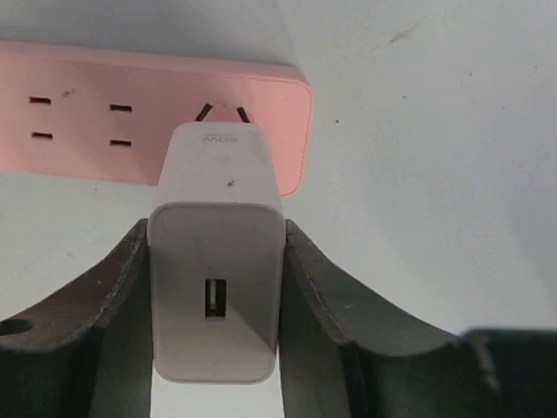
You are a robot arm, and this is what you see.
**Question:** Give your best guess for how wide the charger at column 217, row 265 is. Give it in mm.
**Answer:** 30 mm

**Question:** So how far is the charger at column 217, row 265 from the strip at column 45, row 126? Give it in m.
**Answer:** 0.094 m

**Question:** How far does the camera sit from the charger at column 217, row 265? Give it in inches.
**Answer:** 4.7 in

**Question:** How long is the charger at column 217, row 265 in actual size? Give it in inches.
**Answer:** 3.0 in

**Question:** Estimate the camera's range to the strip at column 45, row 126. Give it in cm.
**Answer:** 18.0 cm

